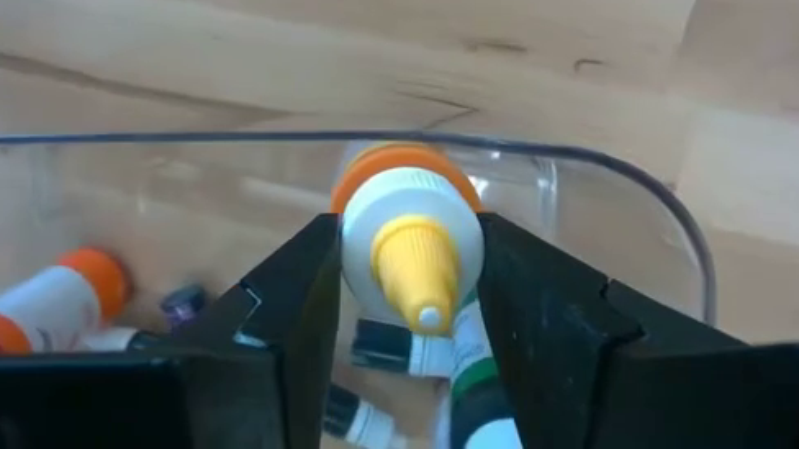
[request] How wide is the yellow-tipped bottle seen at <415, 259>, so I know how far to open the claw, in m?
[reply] 0.014m wide.
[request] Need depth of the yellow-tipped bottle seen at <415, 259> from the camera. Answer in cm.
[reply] The camera is 9.0cm from the yellow-tipped bottle seen at <415, 259>.
